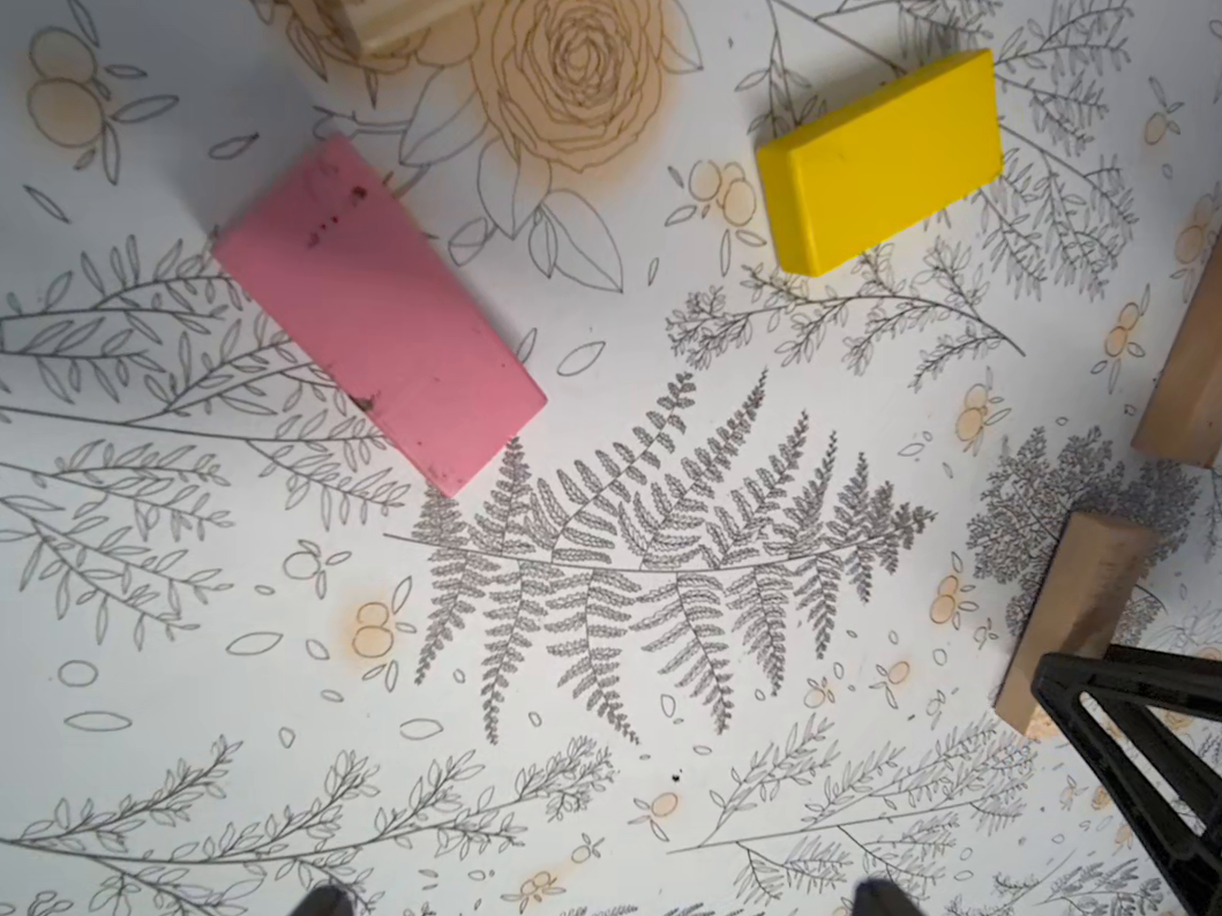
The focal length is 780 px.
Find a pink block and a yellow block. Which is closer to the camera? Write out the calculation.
Pink block: pixel (379, 316), depth ≈ 14.0 cm
Yellow block: pixel (881, 160), depth ≈ 17.4 cm
Compare the depths: 14.0 < 17.4
Closer to the camera: pink block
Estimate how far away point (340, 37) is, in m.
0.135
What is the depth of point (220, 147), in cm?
13.5
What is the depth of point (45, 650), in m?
0.150
